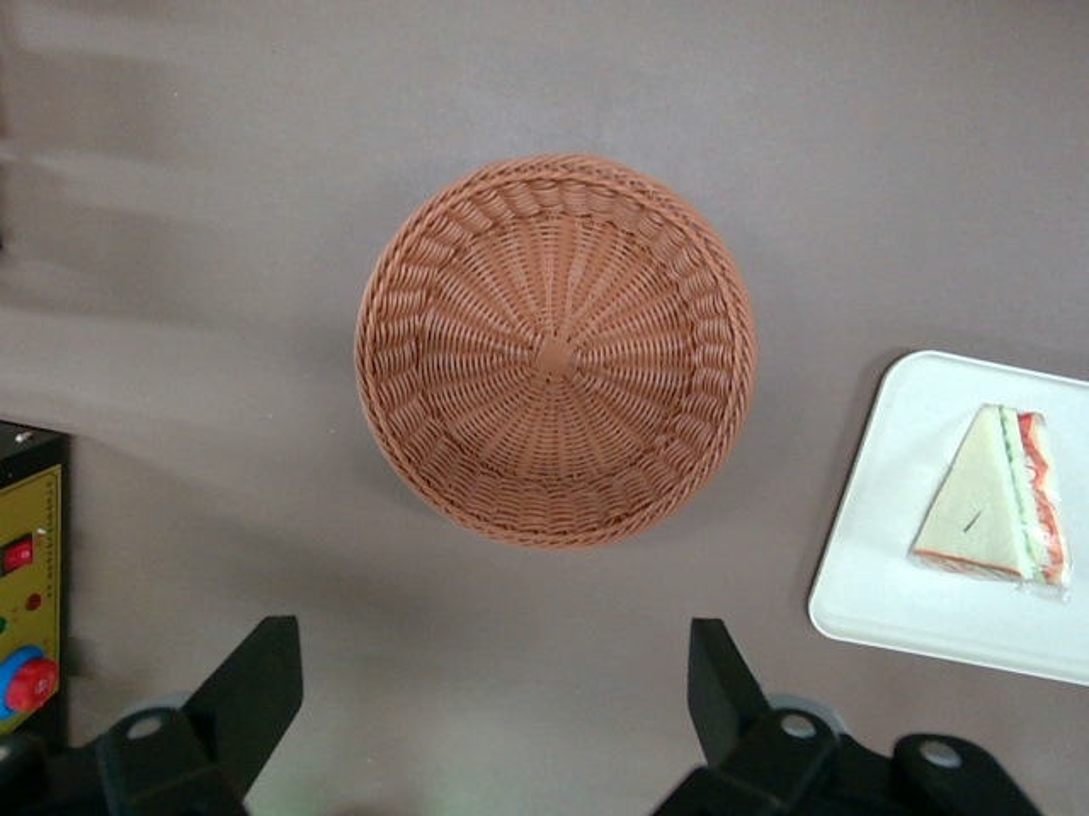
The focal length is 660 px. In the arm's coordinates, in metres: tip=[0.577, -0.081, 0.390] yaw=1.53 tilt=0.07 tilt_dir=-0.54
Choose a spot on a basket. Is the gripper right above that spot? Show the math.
Basket: pixel (557, 349)
Spot straight below the gripper: (546, 376)
Gap right in the image ≈ 0.009 m
Gap up in the image ≈ 0.021 m
Image right, in the arm's axes = (cos(yaw), sin(yaw)) = (cos(1.53), sin(1.53)) = (0.041, 0.999)
Image up, in the arm's axes = (-sin(yaw), cos(yaw)) = (-0.999, 0.041)
Move = gap right × image right + gap up × image up = 0.009 × (0.041, 0.999) + 0.021 × (-0.999, 0.041) = (-0.021, 0.010) m
Target = tip + move = (0.577, -0.081) + (-0.021, 0.010) = (0.556, -0.071) m
Distance to move = √((-0.021)² + 0.010²) = 0.023 m
Lined up (within 0.02 m)? 0.023 ≥ 0.02, so no
